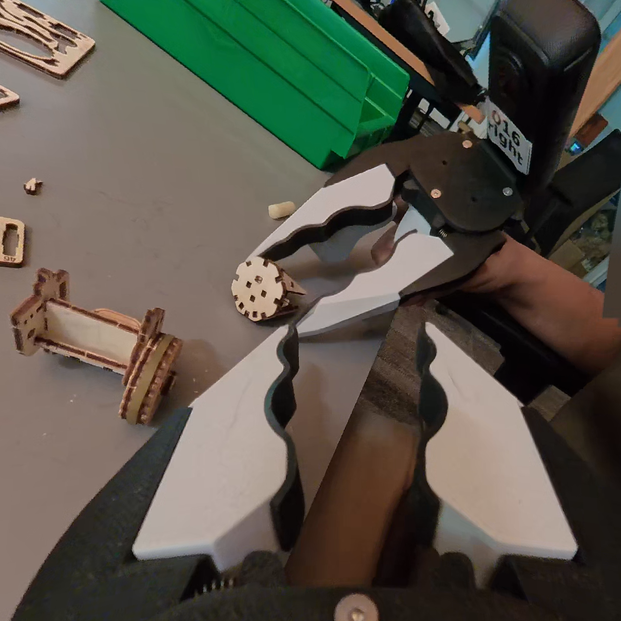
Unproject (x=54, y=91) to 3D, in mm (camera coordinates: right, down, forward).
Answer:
(-157, -134, 291)

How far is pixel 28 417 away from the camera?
138mm

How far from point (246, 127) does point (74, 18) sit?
150 millimetres

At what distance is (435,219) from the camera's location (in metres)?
0.22

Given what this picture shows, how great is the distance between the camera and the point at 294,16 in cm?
36.6

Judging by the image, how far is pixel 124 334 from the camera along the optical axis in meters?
0.14

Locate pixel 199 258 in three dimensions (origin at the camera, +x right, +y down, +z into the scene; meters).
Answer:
(-0.061, -0.027, 0.237)

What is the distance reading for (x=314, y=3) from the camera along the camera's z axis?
1.756 feet

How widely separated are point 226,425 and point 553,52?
0.18 meters

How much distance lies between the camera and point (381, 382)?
1349mm

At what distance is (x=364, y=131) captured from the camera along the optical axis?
0.42 meters

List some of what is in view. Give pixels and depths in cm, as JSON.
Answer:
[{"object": "forearm", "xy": [545, 293], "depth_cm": 29.3}]

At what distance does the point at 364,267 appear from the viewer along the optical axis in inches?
12.69

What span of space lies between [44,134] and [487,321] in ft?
1.12

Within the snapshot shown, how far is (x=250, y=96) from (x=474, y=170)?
0.28 metres
